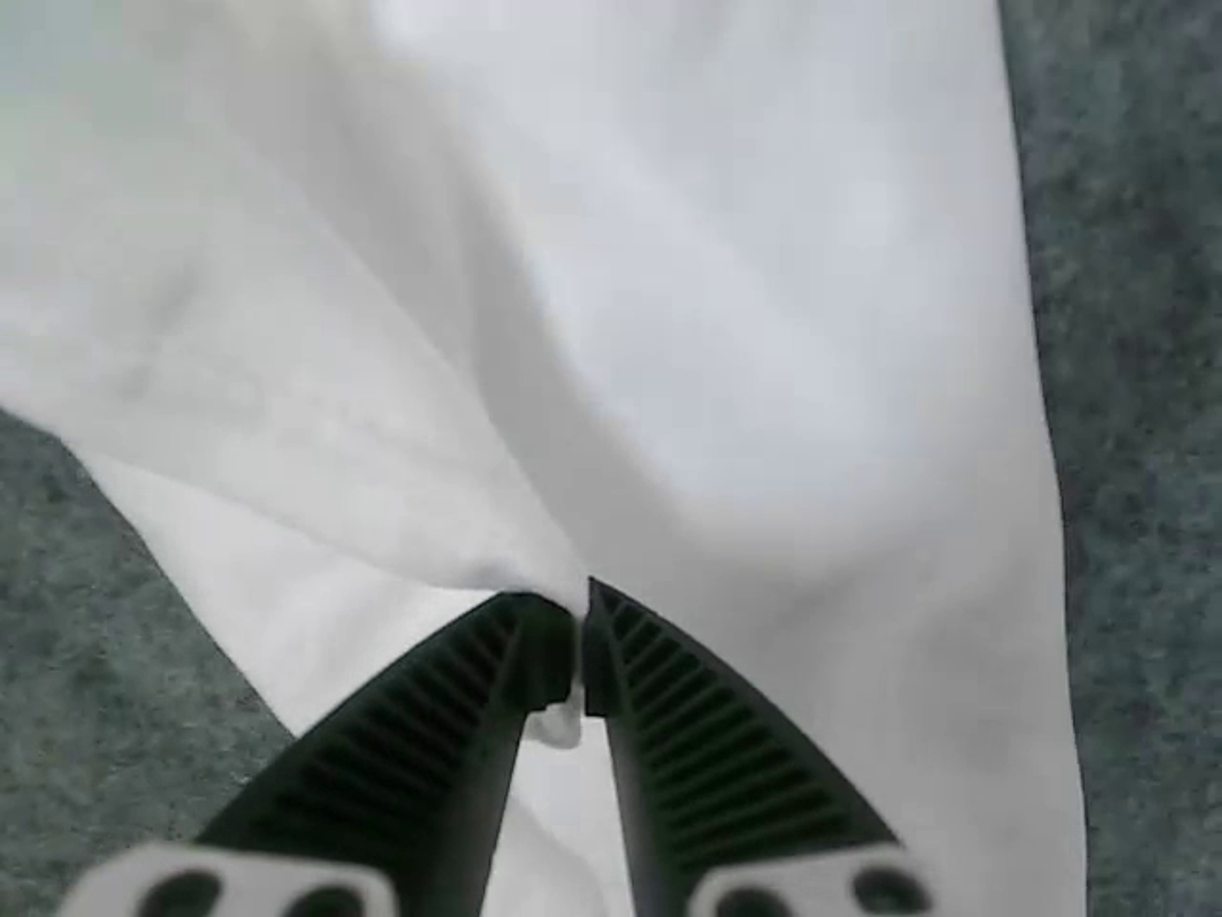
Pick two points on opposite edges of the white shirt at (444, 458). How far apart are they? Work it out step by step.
Real size ~ 15.5 cm
Opposite edges: (83, 458), (1049, 458)
Size in pixels = 1049 - 83 = 966 px
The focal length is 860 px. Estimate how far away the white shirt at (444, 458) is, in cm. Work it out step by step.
Depth = focal length * real size / size in pixels = 860 * 15.5 / 966 = 13.8 cm
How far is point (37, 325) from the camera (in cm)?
12.3
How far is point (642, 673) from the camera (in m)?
0.110
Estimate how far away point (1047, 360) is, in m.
0.137
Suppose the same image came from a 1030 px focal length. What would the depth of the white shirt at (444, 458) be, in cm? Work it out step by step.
Depth = focal length * real size / size in pixels = 1030 * 15.5 / 966 = 16.5 cm
